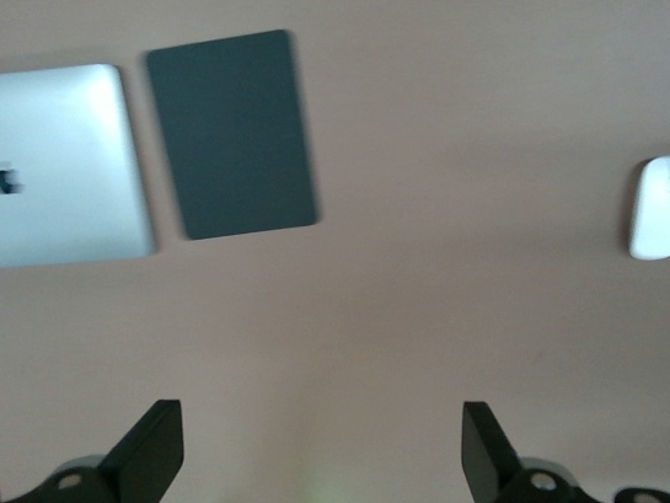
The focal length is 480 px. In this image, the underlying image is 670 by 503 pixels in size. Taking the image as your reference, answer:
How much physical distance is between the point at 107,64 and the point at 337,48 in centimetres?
24.1

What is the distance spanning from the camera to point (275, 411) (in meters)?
0.618

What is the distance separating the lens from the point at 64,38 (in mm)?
504

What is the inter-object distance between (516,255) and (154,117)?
433 millimetres

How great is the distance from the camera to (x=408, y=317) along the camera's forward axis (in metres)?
0.570

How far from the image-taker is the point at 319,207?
53.8cm

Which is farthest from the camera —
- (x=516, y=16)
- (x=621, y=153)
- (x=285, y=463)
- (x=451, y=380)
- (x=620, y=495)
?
(x=285, y=463)

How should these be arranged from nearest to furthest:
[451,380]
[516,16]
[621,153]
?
[516,16]
[621,153]
[451,380]

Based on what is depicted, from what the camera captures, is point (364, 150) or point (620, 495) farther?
point (364, 150)

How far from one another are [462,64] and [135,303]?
1.524ft

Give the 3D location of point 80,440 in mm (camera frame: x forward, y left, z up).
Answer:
(649, 341, -254)

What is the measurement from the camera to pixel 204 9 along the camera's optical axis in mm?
487

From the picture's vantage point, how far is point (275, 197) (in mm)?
537

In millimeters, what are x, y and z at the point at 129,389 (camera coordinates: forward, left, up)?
(621, 264, -177)

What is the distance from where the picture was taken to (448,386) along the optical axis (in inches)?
23.37

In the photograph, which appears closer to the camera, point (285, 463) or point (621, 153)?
point (621, 153)

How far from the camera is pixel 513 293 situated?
55.4 cm

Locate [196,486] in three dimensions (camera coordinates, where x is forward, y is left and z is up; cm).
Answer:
(66.0, 19.0, -32.2)

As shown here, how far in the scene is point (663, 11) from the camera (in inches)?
18.14

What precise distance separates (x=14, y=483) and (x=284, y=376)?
1.384 feet

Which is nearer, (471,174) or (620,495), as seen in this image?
(620,495)

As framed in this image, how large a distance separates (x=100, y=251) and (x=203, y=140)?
0.600 feet

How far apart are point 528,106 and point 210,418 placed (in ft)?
1.766
